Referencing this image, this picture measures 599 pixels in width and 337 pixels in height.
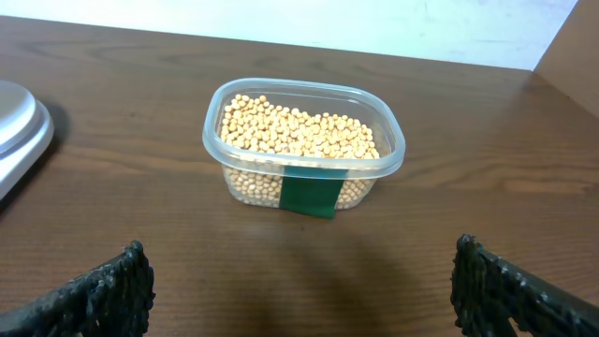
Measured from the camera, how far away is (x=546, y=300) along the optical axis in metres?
0.063

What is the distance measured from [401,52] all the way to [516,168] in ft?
1.060

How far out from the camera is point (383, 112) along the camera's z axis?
0.908 feet

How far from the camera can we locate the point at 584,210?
1.032 feet

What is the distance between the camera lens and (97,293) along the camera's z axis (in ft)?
0.232

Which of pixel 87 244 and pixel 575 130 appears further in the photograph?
pixel 575 130

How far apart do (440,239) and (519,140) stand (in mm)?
243

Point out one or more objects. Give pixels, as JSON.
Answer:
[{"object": "clear plastic tub", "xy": [304, 145]}]

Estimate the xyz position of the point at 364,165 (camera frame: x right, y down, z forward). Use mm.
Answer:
(49, -1, 218)

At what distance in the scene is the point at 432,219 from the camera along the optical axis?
0.928 feet

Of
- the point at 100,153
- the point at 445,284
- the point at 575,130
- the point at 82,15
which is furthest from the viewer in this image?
the point at 82,15

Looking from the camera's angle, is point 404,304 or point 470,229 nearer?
point 404,304

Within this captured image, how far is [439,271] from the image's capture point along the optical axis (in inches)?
9.54

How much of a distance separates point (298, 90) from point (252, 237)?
0.475 feet

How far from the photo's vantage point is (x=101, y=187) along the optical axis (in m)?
0.265

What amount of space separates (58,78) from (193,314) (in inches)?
14.42

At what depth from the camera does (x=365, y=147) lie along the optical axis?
268 millimetres

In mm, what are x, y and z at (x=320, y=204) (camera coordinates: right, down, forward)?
(20, 32, 258)
